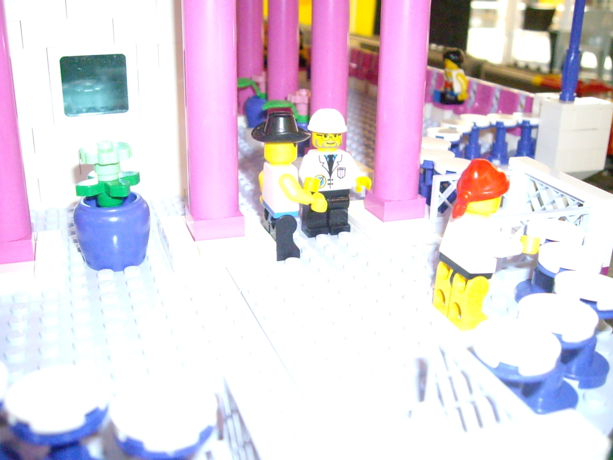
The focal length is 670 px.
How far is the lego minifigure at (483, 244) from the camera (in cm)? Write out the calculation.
Edges: (502, 171), (458, 328)
Actual size: about 4.2 cm
Apparent size = sqrt((502 - 458)^2 + (328 - 171)^2) = 163 px
Depth = focal length * actual size / apparent size = 670 * 4.2 / 163 = 17.3 cm
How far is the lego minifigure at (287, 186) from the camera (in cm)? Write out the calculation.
Edges: (269, 109), (299, 256)
Actual size: about 4.8 cm
Apparent size = sqrt((299 - 269)^2 + (256 - 109)^2) = 150 px
Depth = focal length * actual size / apparent size = 670 * 4.8 / 150 = 21.4 cm
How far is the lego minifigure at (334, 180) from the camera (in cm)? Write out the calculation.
Edges: (329, 108), (336, 234)
Actual size: about 4.2 cm
Apparent size = sqrt((336 - 329)^2 + (234 - 108)^2) = 126 px
Depth = focal length * actual size / apparent size = 670 * 4.2 / 126 = 22.3 cm
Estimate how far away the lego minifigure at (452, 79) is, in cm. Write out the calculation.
Edges: (454, 47), (454, 104)
Actual size: about 3.5 cm
Apparent size = 104 - 47 = 57 px
Depth = focal length * actual size / apparent size = 670 * 3.5 / 57 = 41.1 cm
